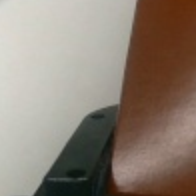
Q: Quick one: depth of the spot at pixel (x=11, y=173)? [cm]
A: 17.6 cm.
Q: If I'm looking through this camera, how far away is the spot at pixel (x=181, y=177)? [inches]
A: 3.1 in.
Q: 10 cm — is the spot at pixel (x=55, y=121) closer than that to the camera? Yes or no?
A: No.
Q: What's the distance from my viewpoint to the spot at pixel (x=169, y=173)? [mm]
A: 79 mm.
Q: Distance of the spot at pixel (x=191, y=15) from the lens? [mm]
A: 93 mm.
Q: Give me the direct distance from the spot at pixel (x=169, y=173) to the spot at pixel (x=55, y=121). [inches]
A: 4.3 in.
